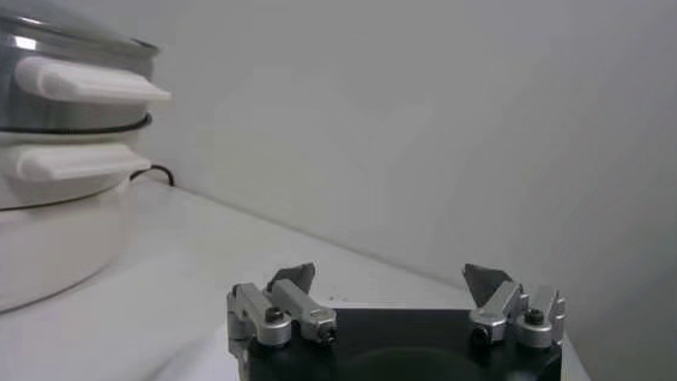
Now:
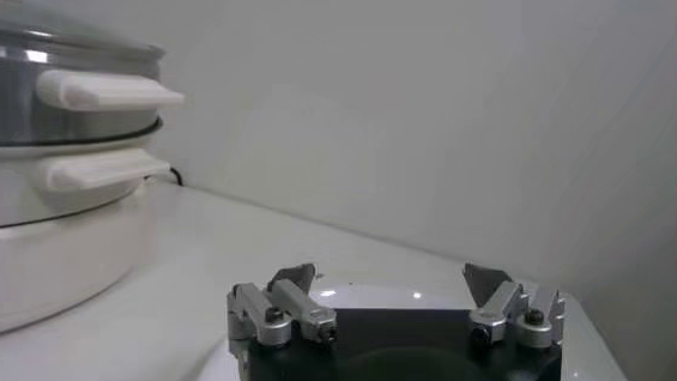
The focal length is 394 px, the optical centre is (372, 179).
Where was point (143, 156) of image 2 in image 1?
[124, 151]
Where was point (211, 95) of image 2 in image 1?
[209, 98]
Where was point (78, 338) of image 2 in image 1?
[37, 335]
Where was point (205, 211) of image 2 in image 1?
[192, 213]
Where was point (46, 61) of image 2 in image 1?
[32, 48]
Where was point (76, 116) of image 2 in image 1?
[57, 106]
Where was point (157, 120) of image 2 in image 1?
[146, 117]
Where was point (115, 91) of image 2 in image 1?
[97, 83]
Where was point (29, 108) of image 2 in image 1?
[7, 93]
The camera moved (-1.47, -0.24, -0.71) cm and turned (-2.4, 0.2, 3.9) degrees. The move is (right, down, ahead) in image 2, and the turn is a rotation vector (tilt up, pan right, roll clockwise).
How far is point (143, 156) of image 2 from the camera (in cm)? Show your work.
Same point in image 1: (124, 151)
Lens distortion: small
Corrected for the turn = (124, 151) rotated by (2.4, -0.2, -3.9) degrees = (119, 151)
Shift in x = 119 - 143 = -24 px
Pixels from centre = 119 - 372 = -253 px
Depth = (focal length * move right - pixels from centre * move ahead) / shift = (394 * (-1.47) - (-253) * (-0.71)) / (-24) = (-579.18 - 179.63) / (-24) = -758.81 / (-24) = 31.6 cm
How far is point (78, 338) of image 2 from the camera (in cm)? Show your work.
Same point in image 1: (37, 335)
Lens distortion: small
Corrected for the turn = (37, 335) rotated by (2.4, -0.2, -3.9) degrees = (51, 339)
Shift in x = 51 - 78 = -27 px
Pixels from centre = 51 - 372 = -321 px
Depth = (focal length * move right - pixels from centre * move ahead) / shift = (394 * (-1.47) - (-321) * (-0.71)) / (-27) = (-579.18 - 227.91) / (-27) = -807.09 / (-27) = 29.9 cm
